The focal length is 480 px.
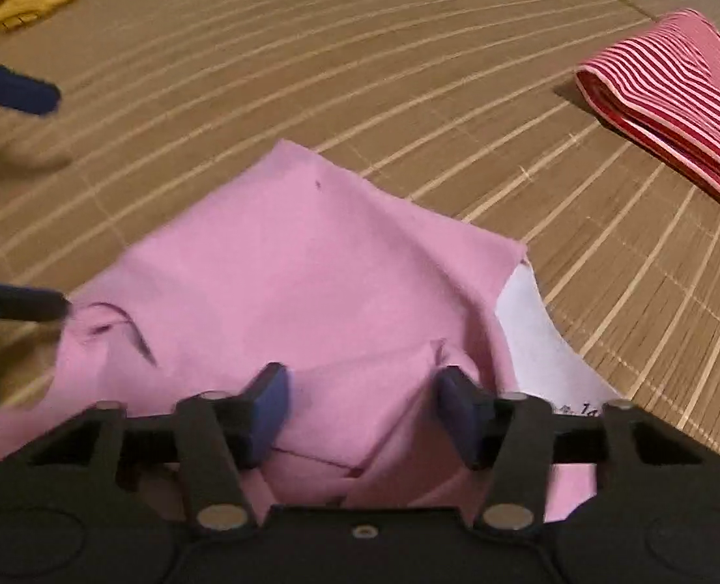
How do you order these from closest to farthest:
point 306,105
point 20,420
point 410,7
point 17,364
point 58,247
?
point 20,420 < point 17,364 < point 58,247 < point 306,105 < point 410,7

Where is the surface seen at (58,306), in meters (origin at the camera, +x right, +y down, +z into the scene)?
(-0.101, 0.006, 0.142)

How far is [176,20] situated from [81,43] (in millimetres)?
89

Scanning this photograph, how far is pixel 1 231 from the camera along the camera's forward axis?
0.210 meters

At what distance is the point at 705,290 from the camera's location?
216 millimetres

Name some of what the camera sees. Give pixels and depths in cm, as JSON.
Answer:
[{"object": "striped folded garment", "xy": [712, 122], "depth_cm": 27.2}]

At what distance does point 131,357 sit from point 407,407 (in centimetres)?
9.0

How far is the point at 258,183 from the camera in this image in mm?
209

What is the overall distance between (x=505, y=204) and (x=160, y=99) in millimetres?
223

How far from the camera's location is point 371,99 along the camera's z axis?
28.9cm

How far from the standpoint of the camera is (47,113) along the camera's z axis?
0.186m

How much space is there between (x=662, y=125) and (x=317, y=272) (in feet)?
0.833

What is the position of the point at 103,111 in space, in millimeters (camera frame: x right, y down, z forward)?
(-169, -116, 274)

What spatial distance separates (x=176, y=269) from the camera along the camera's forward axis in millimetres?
168

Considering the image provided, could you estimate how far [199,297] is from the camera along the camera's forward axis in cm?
16.3

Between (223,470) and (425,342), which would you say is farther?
(425,342)

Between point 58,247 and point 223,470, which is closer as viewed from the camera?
point 223,470

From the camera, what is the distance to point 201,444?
0.077m
